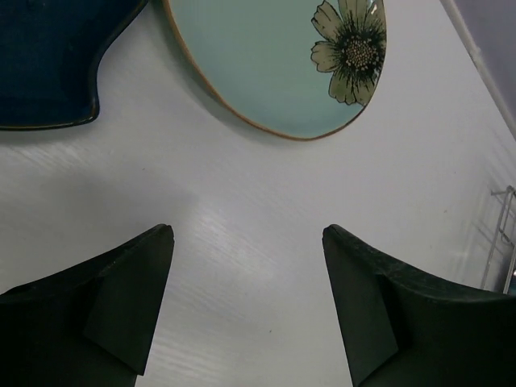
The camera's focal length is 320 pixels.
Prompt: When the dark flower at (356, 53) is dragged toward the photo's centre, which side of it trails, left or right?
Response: right

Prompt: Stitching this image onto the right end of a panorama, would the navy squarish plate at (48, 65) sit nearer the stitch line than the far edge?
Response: yes

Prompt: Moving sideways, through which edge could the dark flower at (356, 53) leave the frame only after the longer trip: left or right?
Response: left

